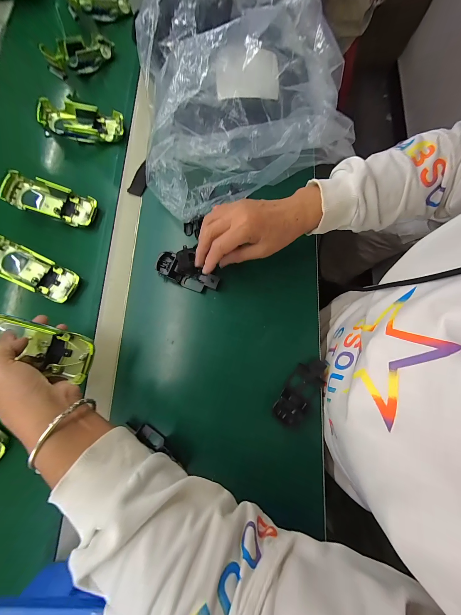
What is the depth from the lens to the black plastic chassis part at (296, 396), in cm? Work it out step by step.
Edge pixels: (319, 359), (282, 423)
True size across the line of sight ≈ 10.5 cm
Apparent size = √((319 − 282)² + (423 − 359)²) = 74 px
Focal length ≈ 220 px
Depth = focal length × true size ÷ apparent size = 220 × 10.5 ÷ 74 = 31.2 cm
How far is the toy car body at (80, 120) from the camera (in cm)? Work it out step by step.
Edge pixels: (35, 111), (124, 129)
True size across the line of sight ≈ 16.3 cm
Apparent size = √((124 − 35)² + (129 − 111)²) = 91 px
Depth = focal length × true size ÷ apparent size = 220 × 16.3 ÷ 91 = 39.4 cm
